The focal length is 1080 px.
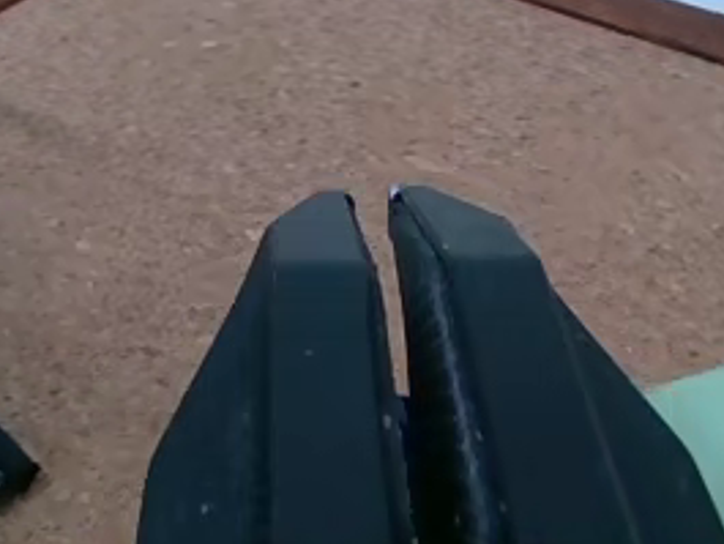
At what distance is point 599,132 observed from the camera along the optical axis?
0.236m

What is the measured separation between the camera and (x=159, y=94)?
10.10 inches

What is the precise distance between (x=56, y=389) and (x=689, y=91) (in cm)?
15.1

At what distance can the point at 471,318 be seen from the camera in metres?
0.076

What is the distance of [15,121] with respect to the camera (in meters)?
0.252

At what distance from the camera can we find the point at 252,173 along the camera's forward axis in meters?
0.233

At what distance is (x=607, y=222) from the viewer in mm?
216

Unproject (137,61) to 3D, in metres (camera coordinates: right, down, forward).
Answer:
(-0.057, -0.054, 0.267)

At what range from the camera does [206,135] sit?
24.3 centimetres

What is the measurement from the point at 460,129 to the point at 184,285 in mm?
72

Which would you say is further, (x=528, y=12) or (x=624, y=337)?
(x=528, y=12)

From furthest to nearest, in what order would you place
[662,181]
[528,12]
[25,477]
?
[528,12] > [662,181] > [25,477]

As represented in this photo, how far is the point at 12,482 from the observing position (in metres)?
0.175

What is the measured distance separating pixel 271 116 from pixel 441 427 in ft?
0.595

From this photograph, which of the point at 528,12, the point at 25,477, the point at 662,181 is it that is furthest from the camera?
the point at 528,12

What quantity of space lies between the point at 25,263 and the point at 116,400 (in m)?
0.044

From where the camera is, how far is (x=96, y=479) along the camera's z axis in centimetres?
17.8

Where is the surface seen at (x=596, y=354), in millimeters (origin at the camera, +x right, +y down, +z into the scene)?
(16, 5, 75)

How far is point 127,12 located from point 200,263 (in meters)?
0.104

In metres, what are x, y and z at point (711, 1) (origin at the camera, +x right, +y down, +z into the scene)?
(0.088, -0.068, 0.272)
